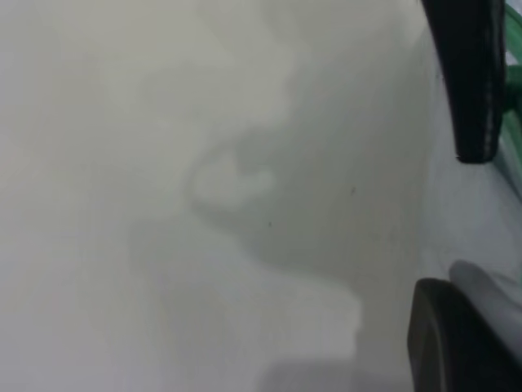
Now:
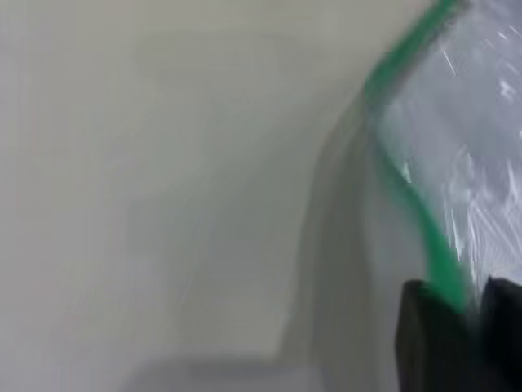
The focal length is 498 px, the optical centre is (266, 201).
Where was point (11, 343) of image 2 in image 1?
out of view
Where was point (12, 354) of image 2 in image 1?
out of view
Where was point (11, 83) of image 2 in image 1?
out of view
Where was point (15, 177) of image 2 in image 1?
out of view
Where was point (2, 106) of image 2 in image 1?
out of view
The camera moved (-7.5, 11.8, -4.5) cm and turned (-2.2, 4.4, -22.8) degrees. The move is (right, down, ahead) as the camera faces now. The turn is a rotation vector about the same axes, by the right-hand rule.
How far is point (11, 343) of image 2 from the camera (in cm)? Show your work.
In image 1: out of view, so can't triangulate
Depth by eye ≈ 23.2 cm
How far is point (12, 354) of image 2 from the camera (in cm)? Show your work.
In image 1: out of view, so can't triangulate
Depth by eye ≈ 23.1 cm
